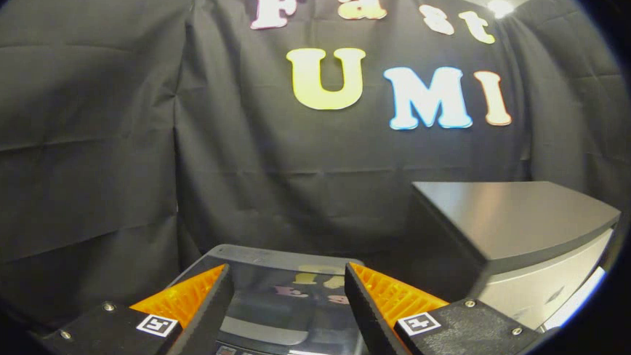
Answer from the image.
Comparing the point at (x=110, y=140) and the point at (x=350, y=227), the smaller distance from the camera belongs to the point at (x=110, y=140).
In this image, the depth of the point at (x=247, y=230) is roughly 89.0 cm.
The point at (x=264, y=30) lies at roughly 84.3 cm from the camera.
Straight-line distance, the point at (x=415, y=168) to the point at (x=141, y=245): 107.9 cm.
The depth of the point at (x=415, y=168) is 89.2 cm.
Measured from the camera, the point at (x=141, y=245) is 63.8 cm away.
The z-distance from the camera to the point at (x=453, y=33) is 80.5 cm.
